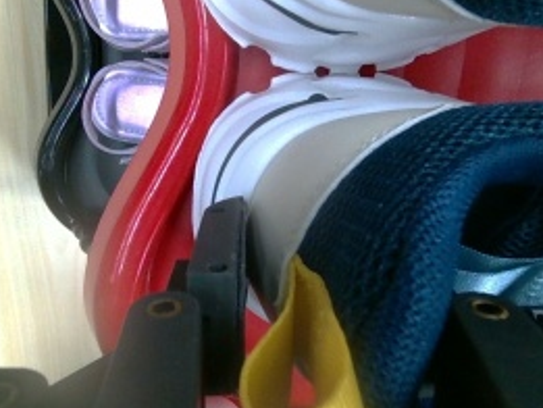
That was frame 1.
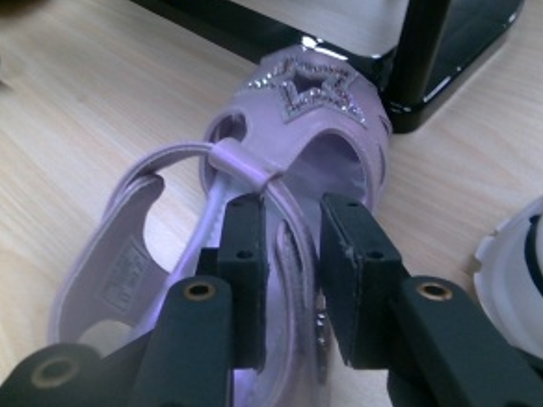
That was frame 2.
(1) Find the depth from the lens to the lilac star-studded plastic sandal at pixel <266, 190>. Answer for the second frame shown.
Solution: 3.9in
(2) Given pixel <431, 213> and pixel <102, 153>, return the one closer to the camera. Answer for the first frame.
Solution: pixel <431, 213>
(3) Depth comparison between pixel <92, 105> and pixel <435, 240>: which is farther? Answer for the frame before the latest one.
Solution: pixel <92, 105>
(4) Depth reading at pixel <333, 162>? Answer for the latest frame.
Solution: 4.9in
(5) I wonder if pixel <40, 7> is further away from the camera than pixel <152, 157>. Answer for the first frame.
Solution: yep
